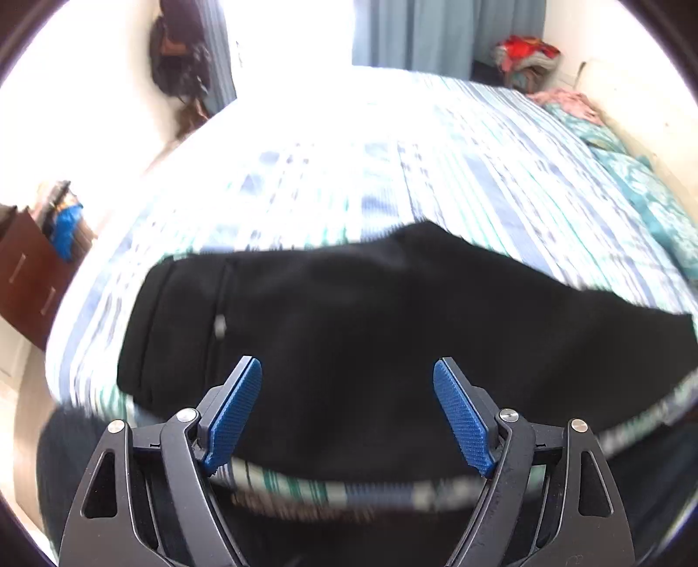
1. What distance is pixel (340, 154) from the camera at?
45.3 cm.
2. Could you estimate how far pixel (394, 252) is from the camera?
26.1 cm.
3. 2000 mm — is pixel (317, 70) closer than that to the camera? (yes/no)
Yes.
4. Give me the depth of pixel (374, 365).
20.1 cm.
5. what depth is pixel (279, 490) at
16.6 cm.
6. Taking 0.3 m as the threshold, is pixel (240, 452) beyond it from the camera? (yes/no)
No.
